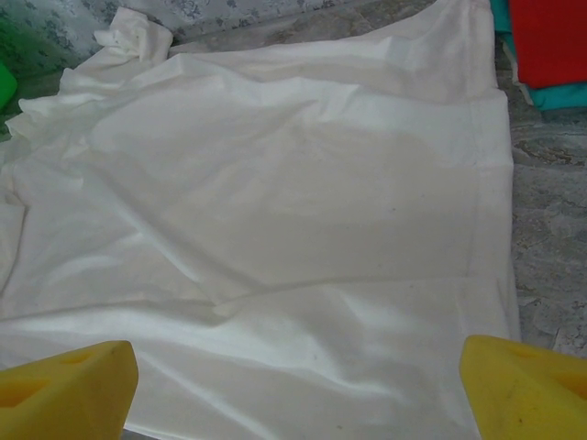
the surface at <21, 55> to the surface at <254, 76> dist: 47.4 cm
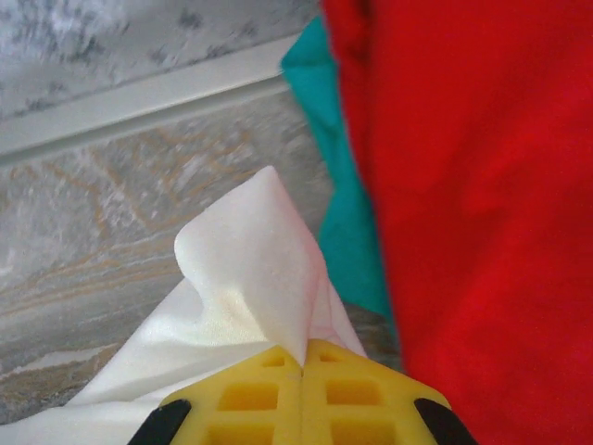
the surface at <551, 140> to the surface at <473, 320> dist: 6.5 cm
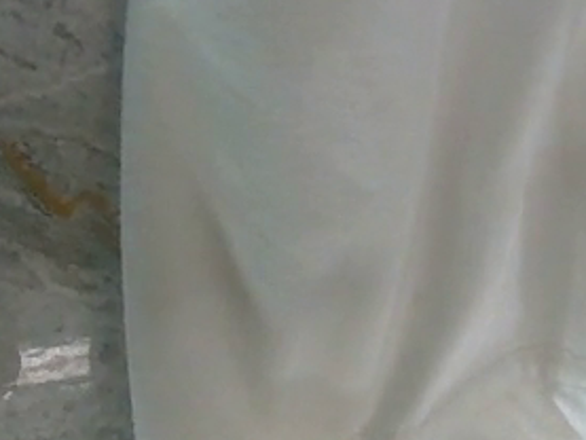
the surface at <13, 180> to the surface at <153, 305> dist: 2.5 cm
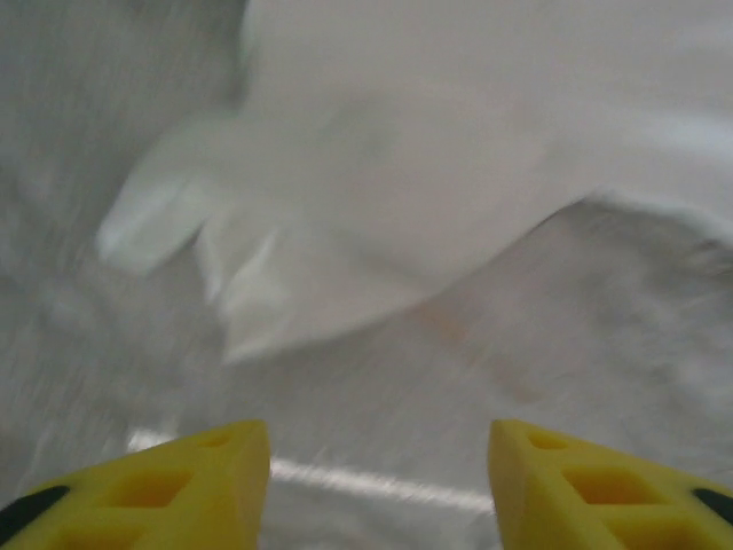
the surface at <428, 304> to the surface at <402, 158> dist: 7.2 cm
